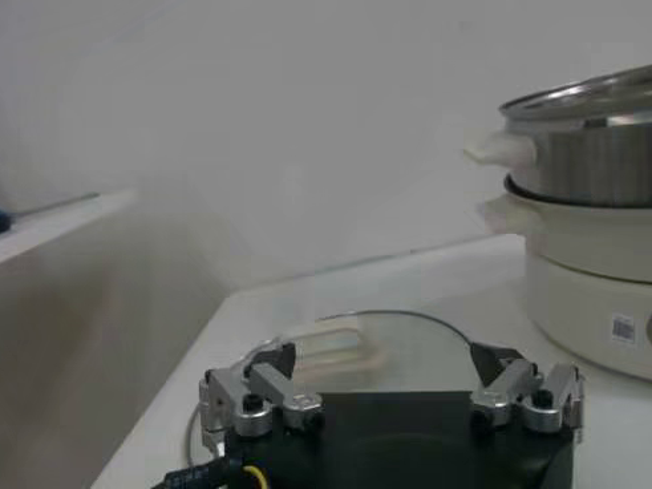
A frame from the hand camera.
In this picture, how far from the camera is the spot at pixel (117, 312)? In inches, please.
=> Around 31.4 in
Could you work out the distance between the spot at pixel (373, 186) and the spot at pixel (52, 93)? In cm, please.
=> Around 50.7 cm
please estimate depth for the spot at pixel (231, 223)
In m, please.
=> Around 0.731 m
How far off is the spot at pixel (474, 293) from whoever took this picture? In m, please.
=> Around 0.532 m
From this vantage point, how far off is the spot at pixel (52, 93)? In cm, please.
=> Around 69.1 cm
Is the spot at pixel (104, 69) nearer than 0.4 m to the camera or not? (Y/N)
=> N
